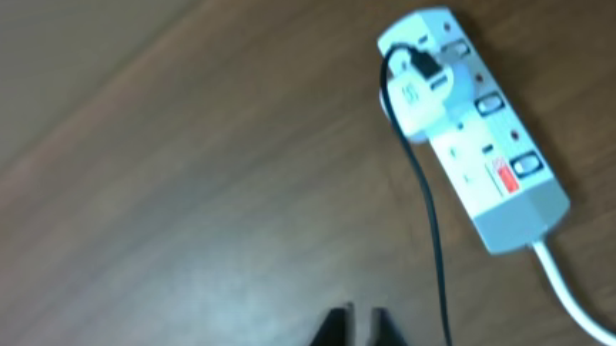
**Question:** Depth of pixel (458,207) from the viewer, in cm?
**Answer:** From the lens, pixel (458,207) is about 35.2 cm away.

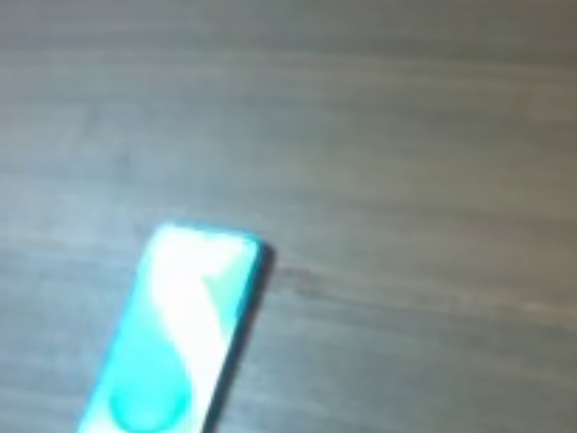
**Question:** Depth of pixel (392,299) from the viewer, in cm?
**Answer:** From the lens, pixel (392,299) is about 48.1 cm away.

